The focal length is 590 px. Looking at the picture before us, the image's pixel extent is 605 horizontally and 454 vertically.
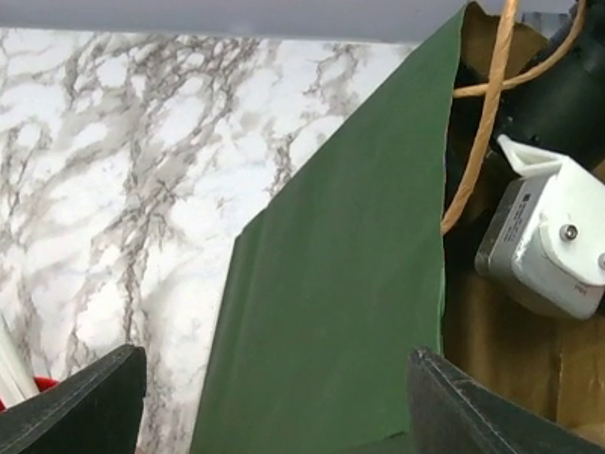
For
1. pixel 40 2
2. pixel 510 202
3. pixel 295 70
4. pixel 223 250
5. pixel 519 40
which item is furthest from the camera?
pixel 40 2

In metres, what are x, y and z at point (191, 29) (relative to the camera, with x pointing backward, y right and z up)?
(-0.798, -0.145, 0.255)

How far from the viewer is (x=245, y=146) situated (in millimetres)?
630

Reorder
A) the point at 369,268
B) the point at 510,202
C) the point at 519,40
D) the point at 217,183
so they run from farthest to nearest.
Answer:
the point at 217,183
the point at 519,40
the point at 369,268
the point at 510,202

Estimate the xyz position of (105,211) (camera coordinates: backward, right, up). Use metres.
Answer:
(-0.592, -0.197, 0.015)

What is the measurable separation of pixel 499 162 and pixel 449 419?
6.36 inches

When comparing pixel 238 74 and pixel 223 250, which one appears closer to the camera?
pixel 223 250

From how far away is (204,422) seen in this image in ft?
1.302

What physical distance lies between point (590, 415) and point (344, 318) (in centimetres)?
11.5

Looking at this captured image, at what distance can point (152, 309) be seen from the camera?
20.52 inches

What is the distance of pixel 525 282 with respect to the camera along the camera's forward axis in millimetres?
200

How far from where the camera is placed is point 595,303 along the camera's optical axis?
20.6cm

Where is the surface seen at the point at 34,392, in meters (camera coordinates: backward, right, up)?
(-0.312, -0.146, -0.090)

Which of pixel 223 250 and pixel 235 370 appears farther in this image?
pixel 223 250

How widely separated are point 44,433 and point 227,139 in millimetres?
563

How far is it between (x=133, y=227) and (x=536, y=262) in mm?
448

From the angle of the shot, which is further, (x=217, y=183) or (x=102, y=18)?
(x=102, y=18)

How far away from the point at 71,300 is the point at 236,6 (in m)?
0.426

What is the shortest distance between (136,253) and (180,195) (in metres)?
0.075

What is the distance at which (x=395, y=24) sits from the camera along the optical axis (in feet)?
2.429

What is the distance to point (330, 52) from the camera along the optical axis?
27.85 inches

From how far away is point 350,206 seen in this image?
28.1 cm

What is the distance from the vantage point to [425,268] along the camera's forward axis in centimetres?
20.0
